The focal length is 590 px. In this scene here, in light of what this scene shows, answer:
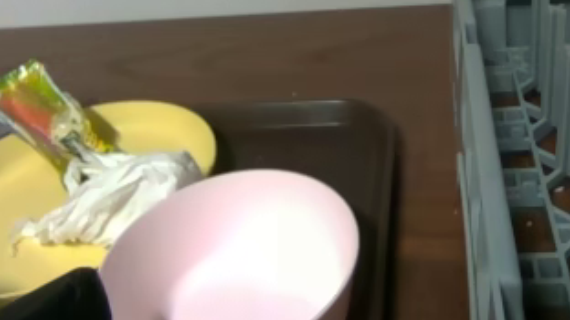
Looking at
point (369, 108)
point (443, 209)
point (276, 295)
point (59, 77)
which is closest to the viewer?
point (276, 295)

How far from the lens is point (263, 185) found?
321mm

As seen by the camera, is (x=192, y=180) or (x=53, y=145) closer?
(x=192, y=180)

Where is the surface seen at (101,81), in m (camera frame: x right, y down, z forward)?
(-0.160, -0.071, 0.558)

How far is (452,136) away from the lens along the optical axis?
0.394 metres

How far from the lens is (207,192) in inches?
12.71

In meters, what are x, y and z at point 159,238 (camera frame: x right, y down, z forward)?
(-0.060, 0.038, 0.314)

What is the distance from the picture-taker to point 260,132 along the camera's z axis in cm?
44.2

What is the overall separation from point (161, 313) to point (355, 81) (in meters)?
0.248

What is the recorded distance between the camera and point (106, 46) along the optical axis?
624 millimetres

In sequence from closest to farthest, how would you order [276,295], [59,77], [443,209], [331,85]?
[276,295], [443,209], [331,85], [59,77]

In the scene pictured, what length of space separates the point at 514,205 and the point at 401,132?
0.112m

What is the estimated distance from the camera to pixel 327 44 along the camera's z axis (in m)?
0.540

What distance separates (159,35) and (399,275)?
410 millimetres

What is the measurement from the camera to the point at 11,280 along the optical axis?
363mm

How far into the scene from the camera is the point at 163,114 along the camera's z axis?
17.76 inches

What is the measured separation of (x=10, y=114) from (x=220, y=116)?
0.144 meters

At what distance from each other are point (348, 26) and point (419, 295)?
334mm

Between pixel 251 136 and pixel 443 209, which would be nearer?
pixel 443 209

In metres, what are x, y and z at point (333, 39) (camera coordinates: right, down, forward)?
(0.046, -0.113, 0.550)

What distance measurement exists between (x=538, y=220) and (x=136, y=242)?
20.6 cm

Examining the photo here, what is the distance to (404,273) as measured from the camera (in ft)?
1.018

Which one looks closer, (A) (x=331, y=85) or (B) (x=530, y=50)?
(B) (x=530, y=50)
